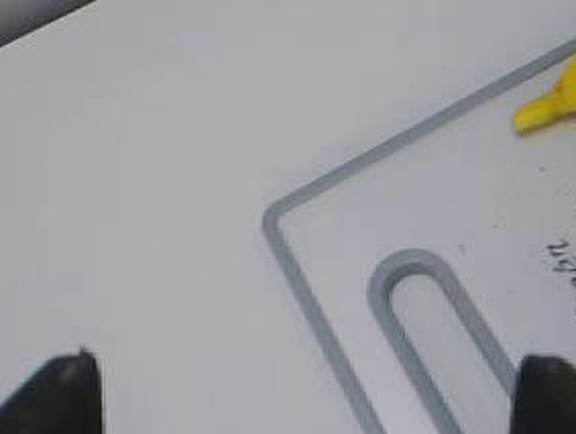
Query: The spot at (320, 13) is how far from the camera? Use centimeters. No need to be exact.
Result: 55 cm
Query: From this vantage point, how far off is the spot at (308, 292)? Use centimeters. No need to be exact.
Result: 47 cm
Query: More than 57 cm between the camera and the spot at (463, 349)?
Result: no
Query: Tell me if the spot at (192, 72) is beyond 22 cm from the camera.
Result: yes
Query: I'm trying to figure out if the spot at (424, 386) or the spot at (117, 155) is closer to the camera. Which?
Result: the spot at (424, 386)
